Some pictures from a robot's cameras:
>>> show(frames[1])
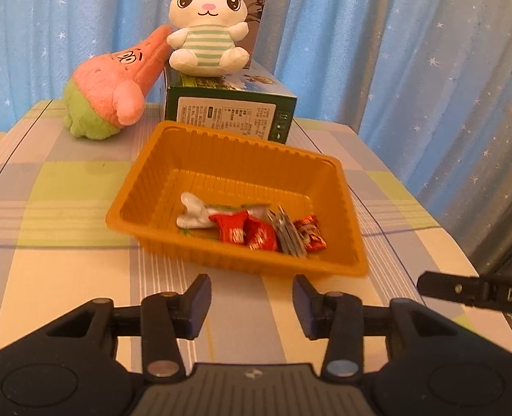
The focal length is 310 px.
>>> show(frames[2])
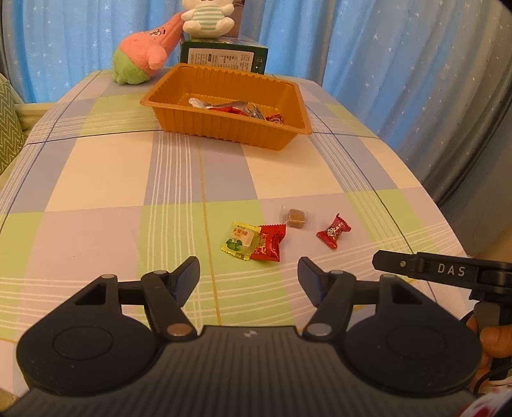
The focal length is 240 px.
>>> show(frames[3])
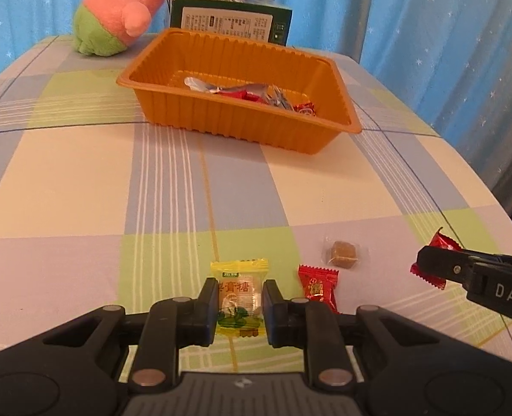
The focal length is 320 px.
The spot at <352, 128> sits 329 millimetres from the camera.
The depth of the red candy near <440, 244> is 191 millimetres.
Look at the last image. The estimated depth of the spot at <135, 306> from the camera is 208 millimetres.
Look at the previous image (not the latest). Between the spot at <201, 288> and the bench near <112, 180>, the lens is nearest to the spot at <201, 288>.
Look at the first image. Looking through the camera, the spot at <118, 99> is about 422 millimetres away.
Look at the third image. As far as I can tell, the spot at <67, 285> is 204 millimetres from the camera.
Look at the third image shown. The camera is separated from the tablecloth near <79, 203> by 260 millimetres.
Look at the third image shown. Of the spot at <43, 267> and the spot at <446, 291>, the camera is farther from the spot at <446, 291>.
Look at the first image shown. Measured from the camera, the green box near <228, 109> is 445 millimetres away.
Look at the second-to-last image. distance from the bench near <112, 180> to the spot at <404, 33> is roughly 1068 millimetres
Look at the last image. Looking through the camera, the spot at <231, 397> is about 54 millimetres away.
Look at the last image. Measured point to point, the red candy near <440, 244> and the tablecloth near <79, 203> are 297 millimetres apart.
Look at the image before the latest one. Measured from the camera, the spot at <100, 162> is 307 millimetres away.
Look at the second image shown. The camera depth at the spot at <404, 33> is 608 millimetres.
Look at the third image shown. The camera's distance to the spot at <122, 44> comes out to 481 millimetres.
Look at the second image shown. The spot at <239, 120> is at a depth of 334 millimetres.
